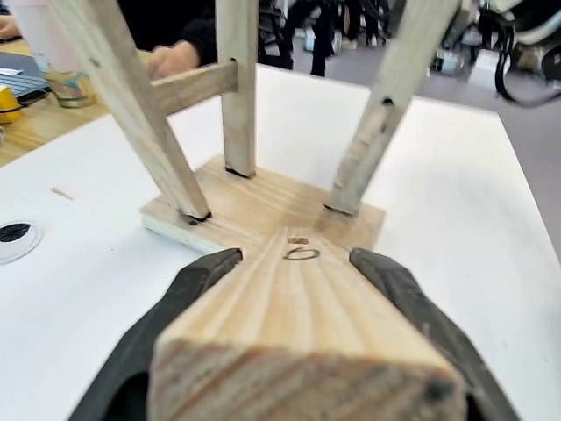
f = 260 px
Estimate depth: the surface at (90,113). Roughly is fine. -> ~47 cm
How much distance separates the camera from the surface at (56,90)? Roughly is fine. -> ~47 cm
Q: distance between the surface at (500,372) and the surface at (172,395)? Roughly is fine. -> ~27 cm
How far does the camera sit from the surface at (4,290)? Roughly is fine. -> ~22 cm
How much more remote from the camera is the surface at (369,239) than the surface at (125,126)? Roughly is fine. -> ~8 cm
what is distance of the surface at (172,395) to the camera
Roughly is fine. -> ~5 cm
